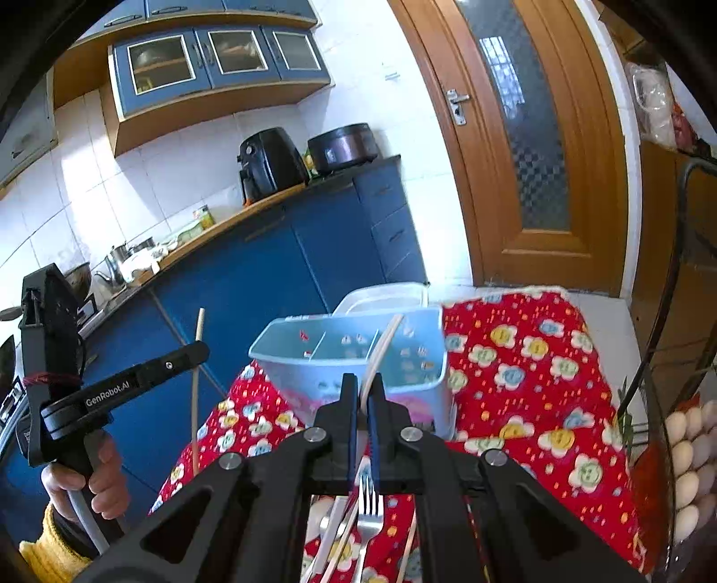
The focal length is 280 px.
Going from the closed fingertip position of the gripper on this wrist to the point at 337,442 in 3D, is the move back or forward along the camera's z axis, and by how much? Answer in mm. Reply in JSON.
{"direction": "back", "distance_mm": 52}

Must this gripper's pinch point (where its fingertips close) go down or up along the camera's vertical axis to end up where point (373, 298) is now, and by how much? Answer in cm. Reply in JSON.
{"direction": "up", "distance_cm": 5.7}

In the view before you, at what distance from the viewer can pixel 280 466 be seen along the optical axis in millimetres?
62

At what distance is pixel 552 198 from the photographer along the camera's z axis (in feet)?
3.10

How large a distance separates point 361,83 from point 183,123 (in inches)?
35.15

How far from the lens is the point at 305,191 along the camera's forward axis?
838 millimetres

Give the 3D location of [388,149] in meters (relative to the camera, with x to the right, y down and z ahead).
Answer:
(0.150, -0.850, 1.253)

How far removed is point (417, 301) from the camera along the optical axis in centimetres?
38.2

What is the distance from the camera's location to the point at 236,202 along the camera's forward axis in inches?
44.70

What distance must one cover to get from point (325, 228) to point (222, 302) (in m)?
0.46

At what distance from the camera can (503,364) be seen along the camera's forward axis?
0.32 m

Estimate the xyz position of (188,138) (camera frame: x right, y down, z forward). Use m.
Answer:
(-0.773, -0.783, 0.881)

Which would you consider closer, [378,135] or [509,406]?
[509,406]

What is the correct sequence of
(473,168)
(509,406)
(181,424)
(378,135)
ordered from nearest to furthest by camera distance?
(509,406)
(181,424)
(473,168)
(378,135)

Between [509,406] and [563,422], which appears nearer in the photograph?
[563,422]

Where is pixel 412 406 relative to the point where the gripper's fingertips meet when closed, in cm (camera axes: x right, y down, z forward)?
(4.6, 4.7, 10.0)

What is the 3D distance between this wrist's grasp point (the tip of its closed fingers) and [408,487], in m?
0.07

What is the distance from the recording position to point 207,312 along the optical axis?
25.12 inches

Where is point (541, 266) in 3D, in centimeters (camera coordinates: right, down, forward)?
(91.6, -22.9, 115.1)

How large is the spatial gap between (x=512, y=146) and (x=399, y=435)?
1315 mm

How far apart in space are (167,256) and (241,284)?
0.763 ft

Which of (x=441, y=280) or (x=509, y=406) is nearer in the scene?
(x=509, y=406)

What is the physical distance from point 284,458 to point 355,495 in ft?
0.74

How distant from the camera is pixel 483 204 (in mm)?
1163

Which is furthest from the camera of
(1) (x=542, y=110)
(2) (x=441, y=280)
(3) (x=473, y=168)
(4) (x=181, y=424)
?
(2) (x=441, y=280)

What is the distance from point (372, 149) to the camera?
3.671ft

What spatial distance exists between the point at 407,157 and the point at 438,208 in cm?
31.4
